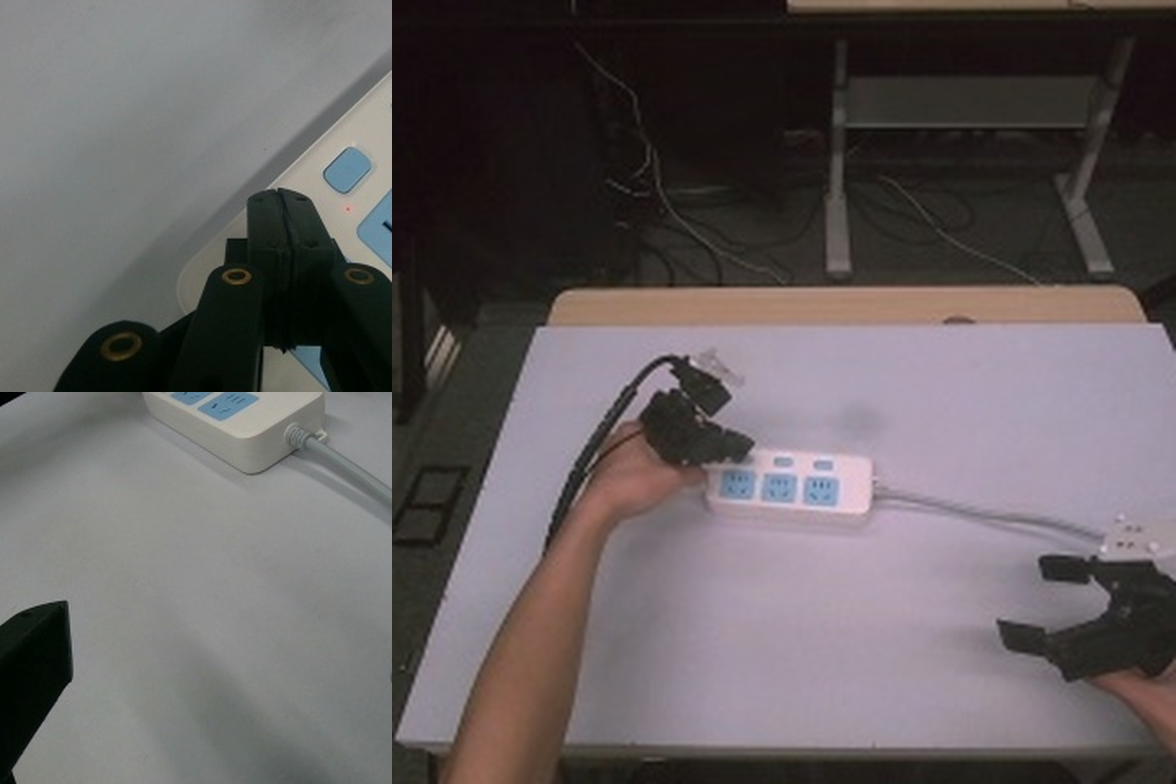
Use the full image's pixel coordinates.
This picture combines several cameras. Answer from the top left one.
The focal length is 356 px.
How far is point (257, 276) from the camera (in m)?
0.072
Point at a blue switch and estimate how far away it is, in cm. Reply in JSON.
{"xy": [348, 170], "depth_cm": 12.8}
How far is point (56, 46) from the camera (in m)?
0.172
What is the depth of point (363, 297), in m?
0.065
